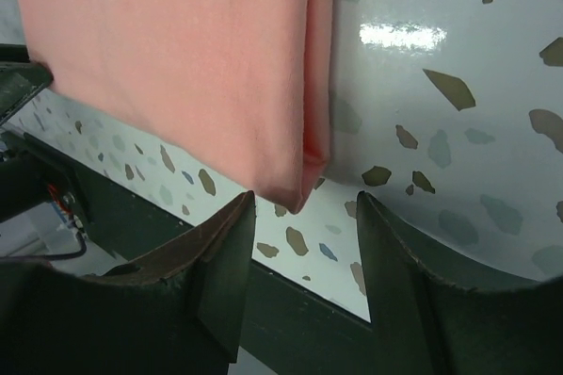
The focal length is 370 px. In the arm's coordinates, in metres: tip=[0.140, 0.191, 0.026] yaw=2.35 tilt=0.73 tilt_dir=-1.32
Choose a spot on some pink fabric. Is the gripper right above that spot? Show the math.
Pink fabric: at (184, 28)
Where the gripper would land: (305, 199)
Error right in the image ≈ -0.056 m
Error up in the image ≈ 0.060 m
Image right, in the arm's axes = (cos(yaw), sin(yaw)) = (cos(2.35), sin(2.35)) = (-0.703, 0.711)
Image up, in the arm's axes = (-sin(yaw), cos(yaw)) = (-0.711, -0.703)
Move = error right × image right + error up × image up = -0.056 × (-0.703, 0.711) + 0.060 × (-0.711, -0.703) = (-0.003, -0.082) m
Target = tip + move = (0.140, 0.191) + (-0.003, -0.082) = (0.137, 0.109) m
Length of the move = √((-0.003)² + (-0.082)²) = 0.082 m
Lined up (within 0.02 m)? 0.082 ≥ 0.02, so no
